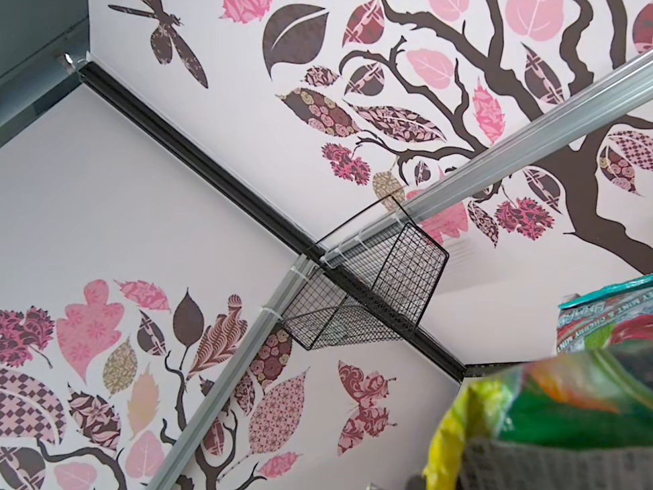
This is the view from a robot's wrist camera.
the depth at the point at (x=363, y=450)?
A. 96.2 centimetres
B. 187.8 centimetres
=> A
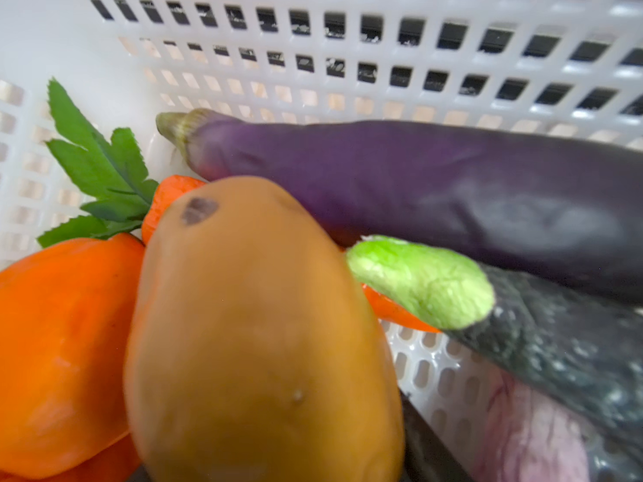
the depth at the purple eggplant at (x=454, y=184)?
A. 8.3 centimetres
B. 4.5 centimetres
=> A
